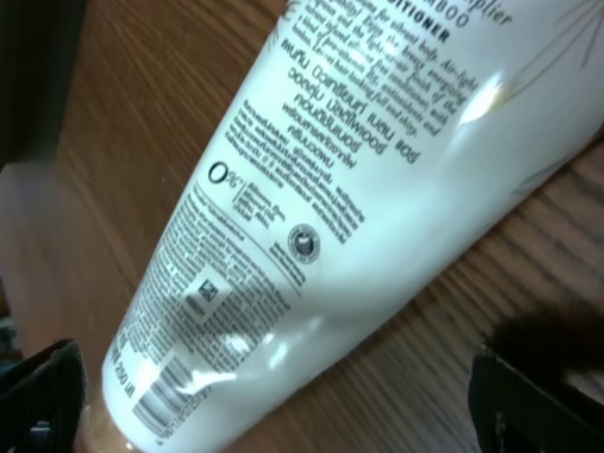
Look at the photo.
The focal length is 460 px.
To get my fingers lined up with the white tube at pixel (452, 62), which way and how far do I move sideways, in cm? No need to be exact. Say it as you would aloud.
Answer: Right by three centimetres.
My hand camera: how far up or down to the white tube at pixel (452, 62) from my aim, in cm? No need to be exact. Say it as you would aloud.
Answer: Up by six centimetres.
